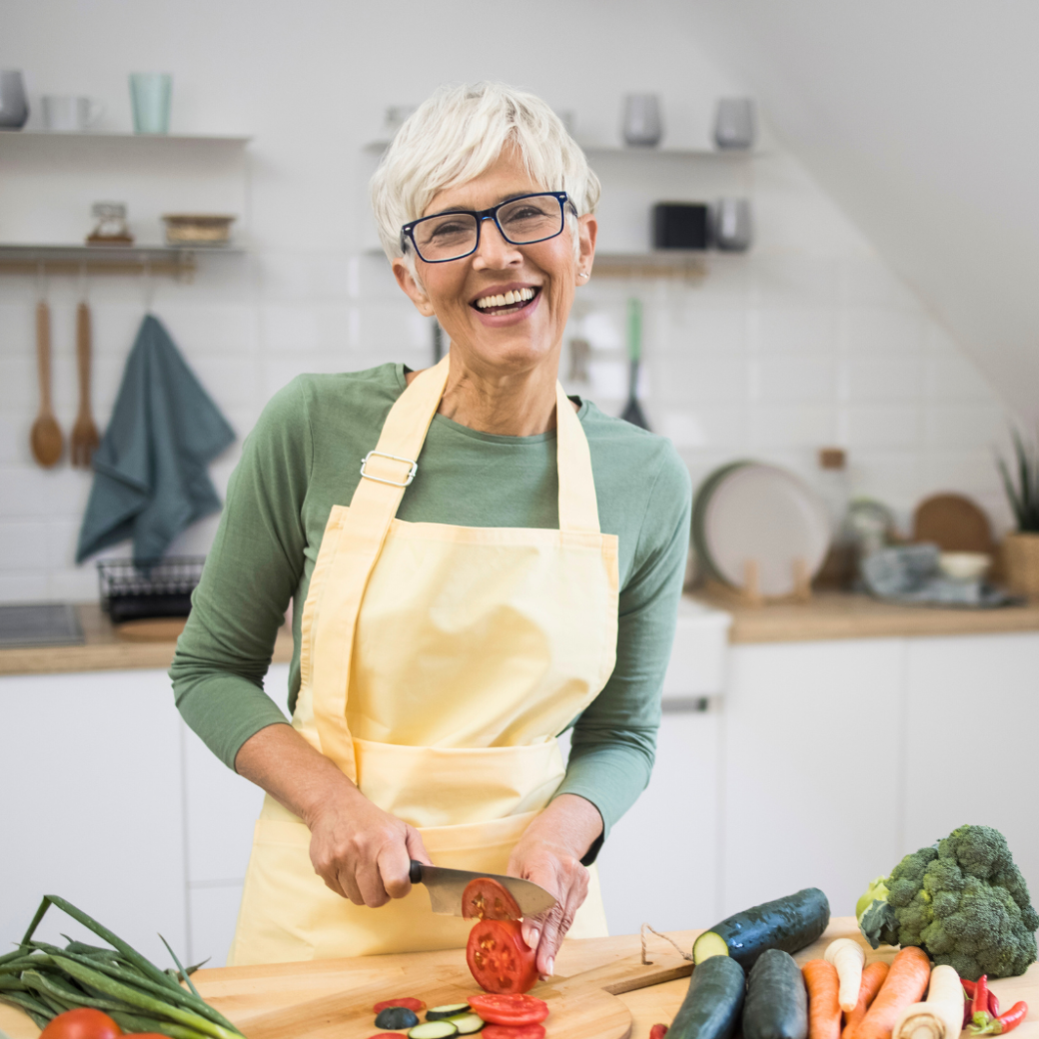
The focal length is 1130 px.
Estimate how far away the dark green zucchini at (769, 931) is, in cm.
110.0
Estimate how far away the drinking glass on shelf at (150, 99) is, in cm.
256.4
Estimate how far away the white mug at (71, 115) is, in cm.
253.5
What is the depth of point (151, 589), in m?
2.52
